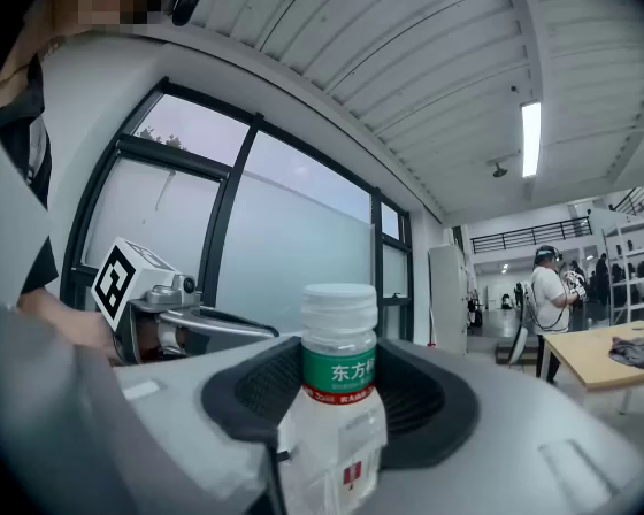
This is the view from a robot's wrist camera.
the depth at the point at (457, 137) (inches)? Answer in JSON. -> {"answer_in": 57.0}
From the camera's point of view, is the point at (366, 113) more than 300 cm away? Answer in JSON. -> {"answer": false}
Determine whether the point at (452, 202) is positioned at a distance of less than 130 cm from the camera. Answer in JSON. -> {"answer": false}
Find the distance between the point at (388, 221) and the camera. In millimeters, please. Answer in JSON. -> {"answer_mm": 2534}
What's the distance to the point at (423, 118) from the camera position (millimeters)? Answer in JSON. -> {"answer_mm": 1361}
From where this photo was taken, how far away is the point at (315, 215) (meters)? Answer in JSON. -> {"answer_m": 1.624}
